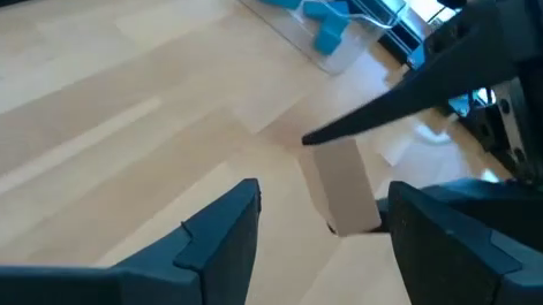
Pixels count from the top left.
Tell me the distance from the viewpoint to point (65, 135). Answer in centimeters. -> 32 centimeters
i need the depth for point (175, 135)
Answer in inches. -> 14 inches
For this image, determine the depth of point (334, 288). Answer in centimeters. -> 36 centimeters
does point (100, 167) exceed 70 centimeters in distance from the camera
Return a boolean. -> false
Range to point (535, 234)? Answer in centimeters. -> 13 centimeters
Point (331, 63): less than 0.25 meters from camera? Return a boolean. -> false
